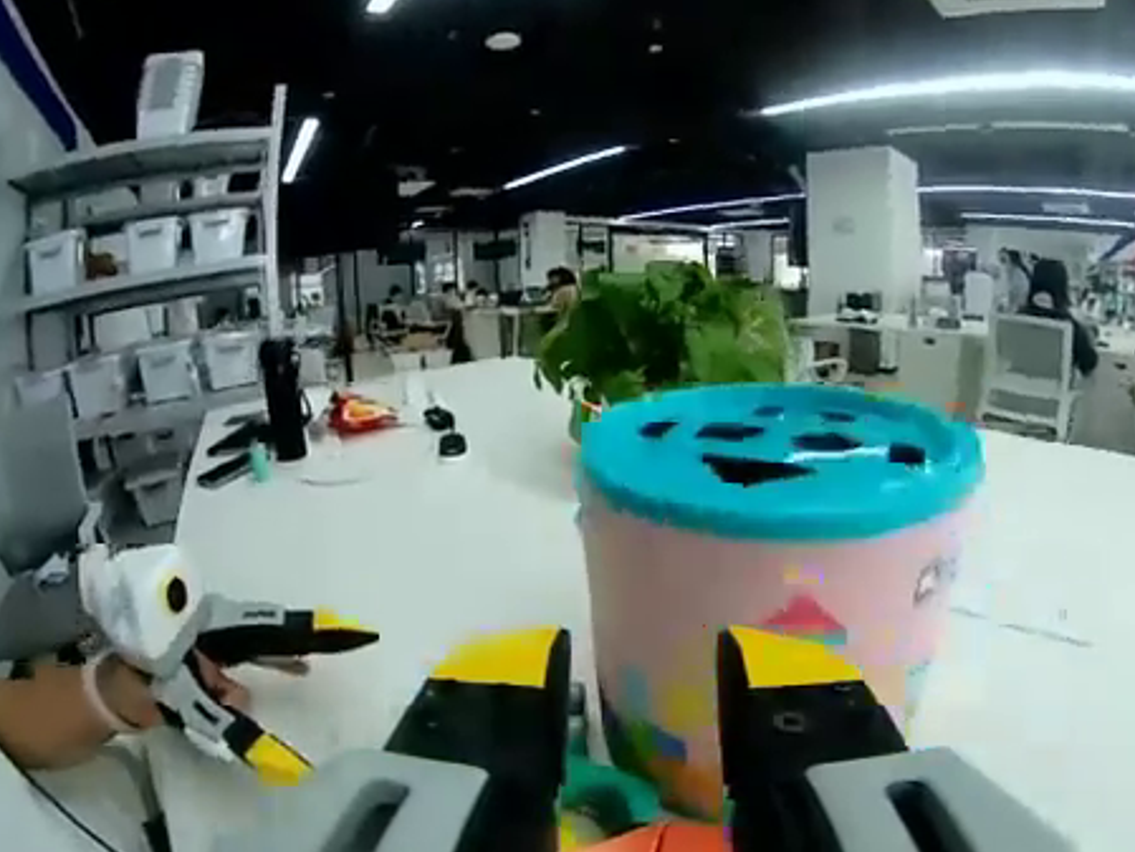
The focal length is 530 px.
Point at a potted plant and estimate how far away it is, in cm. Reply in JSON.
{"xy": [663, 329], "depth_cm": 64.2}
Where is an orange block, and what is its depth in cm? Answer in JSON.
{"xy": [686, 838], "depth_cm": 18.0}
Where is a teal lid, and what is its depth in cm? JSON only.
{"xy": [779, 463], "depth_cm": 21.1}
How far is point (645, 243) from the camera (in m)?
5.46
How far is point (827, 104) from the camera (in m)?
3.67
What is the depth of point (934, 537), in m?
0.17
